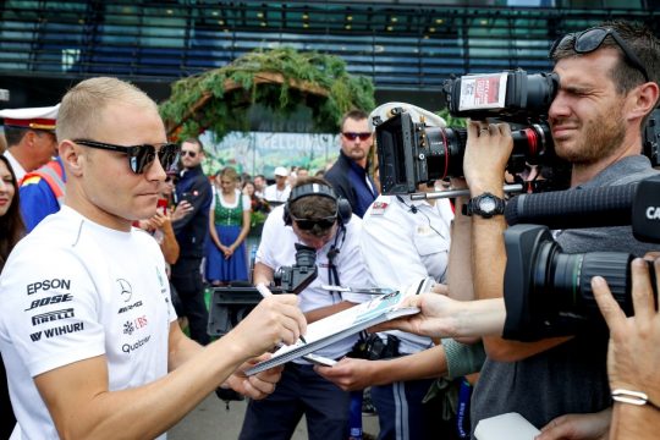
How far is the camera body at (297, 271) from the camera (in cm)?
224.6
